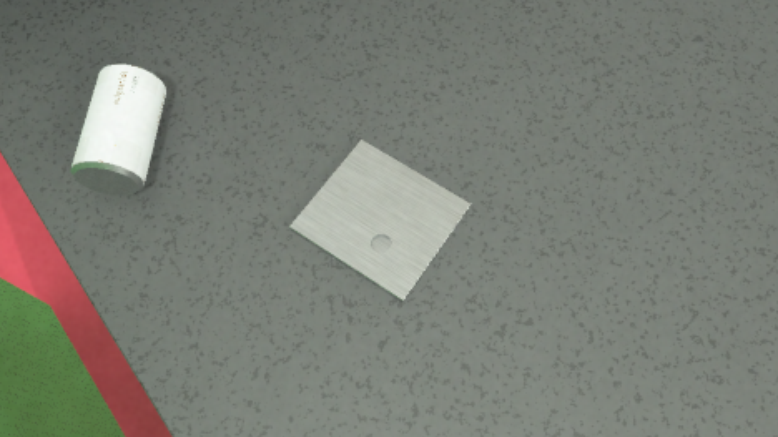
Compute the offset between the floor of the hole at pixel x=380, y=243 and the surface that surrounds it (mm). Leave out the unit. 8
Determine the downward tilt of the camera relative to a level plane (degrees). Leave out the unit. 65
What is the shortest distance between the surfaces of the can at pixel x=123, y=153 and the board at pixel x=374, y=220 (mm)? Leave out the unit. 151
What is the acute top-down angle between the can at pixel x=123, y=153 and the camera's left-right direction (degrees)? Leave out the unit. 87
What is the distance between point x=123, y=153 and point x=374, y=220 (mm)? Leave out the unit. 248
